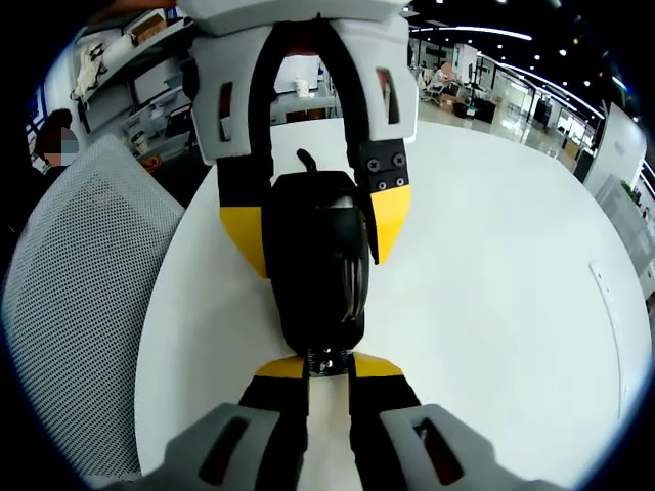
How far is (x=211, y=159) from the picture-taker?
7.8 centimetres

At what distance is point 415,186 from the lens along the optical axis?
9.21 inches

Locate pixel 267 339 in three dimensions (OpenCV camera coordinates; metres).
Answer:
(-0.043, 0.058, 0.133)

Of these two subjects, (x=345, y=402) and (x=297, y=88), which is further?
(x=297, y=88)

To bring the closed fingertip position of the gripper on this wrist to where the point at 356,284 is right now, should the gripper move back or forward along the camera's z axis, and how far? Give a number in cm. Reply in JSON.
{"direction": "back", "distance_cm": 3.6}

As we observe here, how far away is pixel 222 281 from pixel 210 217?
9.5 cm

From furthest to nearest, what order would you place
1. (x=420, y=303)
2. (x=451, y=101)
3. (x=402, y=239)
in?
(x=451, y=101) → (x=402, y=239) → (x=420, y=303)

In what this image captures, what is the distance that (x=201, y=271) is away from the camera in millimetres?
168

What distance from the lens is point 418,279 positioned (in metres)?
0.158

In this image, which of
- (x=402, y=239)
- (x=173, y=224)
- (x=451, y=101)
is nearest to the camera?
(x=402, y=239)

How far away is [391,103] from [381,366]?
0.383 ft

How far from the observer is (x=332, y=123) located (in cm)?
38.5

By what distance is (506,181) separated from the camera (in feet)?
0.852

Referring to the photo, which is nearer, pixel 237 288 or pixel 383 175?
pixel 383 175

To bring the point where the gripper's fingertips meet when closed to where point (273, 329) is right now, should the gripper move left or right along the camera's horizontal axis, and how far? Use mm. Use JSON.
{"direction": "left", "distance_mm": 43}

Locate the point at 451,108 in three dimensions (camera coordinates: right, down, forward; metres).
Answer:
(2.264, -2.717, 2.931)

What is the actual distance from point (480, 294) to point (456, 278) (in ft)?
0.084

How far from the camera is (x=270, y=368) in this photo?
85mm

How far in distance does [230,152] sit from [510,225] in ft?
0.934

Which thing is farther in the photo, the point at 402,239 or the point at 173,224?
the point at 173,224

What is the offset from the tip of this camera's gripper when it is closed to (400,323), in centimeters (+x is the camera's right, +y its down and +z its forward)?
(4.3, -1.3, 1.1)

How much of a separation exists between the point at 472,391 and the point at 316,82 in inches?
46.90

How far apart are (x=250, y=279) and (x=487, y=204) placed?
0.925 ft

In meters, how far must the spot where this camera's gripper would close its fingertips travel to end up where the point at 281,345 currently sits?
0.037

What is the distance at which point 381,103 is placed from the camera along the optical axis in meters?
0.071

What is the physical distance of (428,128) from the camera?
0.380m

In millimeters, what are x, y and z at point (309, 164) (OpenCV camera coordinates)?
(-29, -116, 266)
